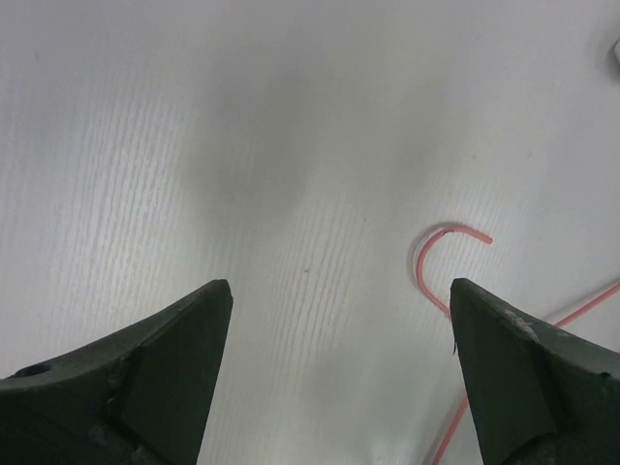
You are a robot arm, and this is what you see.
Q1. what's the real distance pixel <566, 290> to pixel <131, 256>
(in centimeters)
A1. 30.0 cm

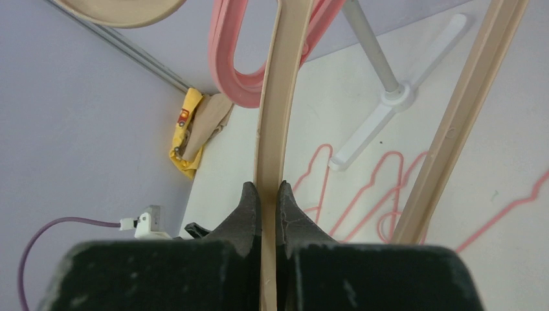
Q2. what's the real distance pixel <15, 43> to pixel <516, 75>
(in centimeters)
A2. 99.6 cm

